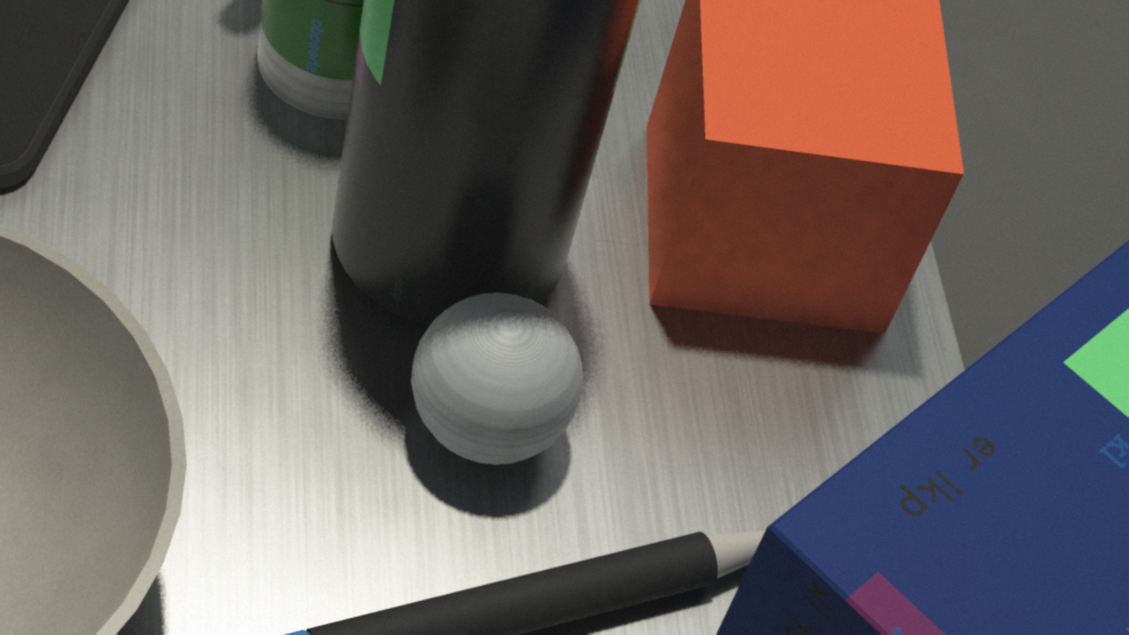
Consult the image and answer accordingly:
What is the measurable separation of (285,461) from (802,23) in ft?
0.545

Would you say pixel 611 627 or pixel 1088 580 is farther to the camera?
pixel 611 627

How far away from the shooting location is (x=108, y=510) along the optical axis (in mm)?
446

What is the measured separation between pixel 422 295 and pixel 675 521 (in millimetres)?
81

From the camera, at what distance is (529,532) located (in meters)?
0.486

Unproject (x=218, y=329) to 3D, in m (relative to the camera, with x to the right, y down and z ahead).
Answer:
(-0.084, 0.003, 0.506)

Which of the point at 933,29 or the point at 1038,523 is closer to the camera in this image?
the point at 1038,523

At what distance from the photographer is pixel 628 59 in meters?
0.588

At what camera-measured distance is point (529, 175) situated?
1.541ft

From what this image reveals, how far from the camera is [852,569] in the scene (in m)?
0.414

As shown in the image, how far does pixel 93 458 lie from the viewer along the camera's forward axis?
454mm

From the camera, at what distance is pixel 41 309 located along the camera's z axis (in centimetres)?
45.8

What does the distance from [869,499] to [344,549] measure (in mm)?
123

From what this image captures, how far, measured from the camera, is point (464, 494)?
0.489 metres

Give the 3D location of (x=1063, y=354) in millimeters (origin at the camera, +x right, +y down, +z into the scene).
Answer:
(109, 8, 459)

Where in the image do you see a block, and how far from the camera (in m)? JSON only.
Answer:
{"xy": [799, 158], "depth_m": 0.491}

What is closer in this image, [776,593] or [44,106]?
[776,593]

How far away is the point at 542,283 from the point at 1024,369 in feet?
0.400
